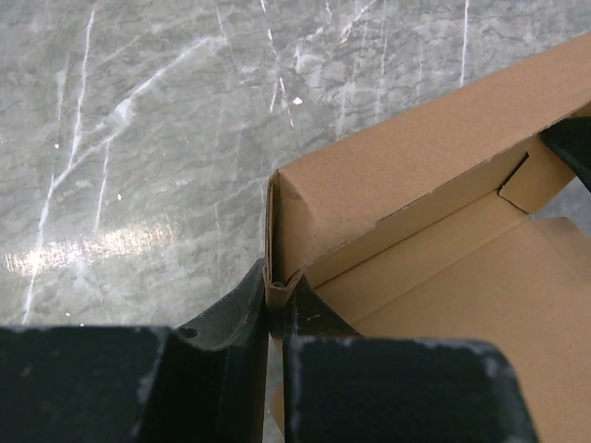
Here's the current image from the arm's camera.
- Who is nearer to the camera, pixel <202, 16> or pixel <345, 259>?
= pixel <345, 259>
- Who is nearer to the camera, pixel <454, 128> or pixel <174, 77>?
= pixel <454, 128>
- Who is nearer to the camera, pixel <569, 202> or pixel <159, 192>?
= pixel <159, 192>
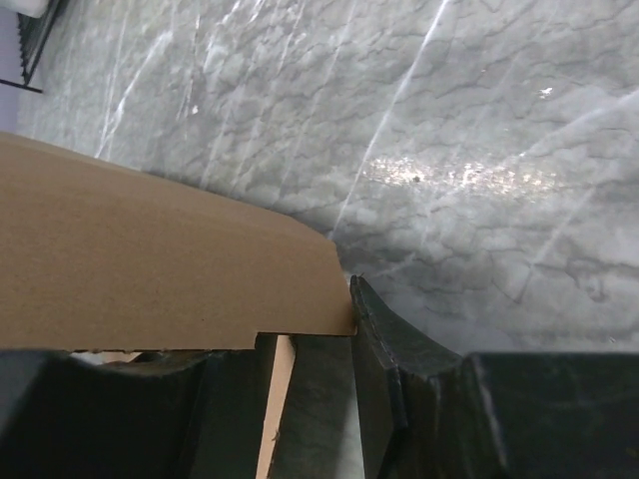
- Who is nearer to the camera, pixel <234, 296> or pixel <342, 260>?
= pixel <234, 296>
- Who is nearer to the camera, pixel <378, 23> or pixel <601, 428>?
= pixel <601, 428>
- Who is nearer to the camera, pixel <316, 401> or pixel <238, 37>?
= pixel <316, 401>
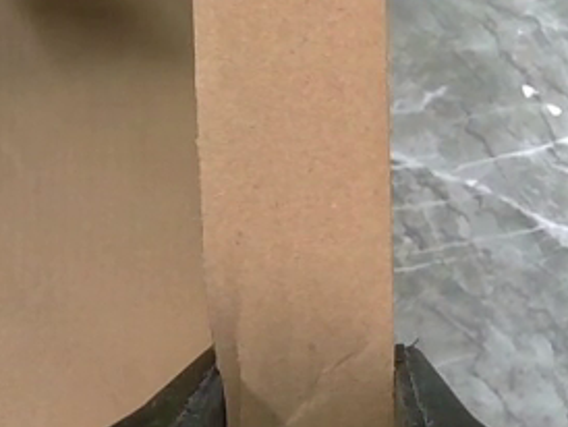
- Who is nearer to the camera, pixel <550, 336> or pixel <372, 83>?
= pixel <372, 83>
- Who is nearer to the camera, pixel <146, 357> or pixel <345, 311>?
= pixel <345, 311>
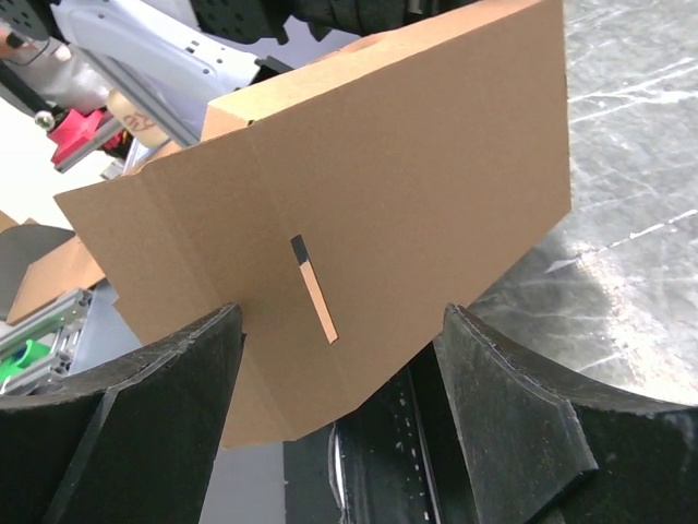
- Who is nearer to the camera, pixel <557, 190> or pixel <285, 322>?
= pixel <285, 322>
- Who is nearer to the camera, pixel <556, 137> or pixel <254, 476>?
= pixel <556, 137>
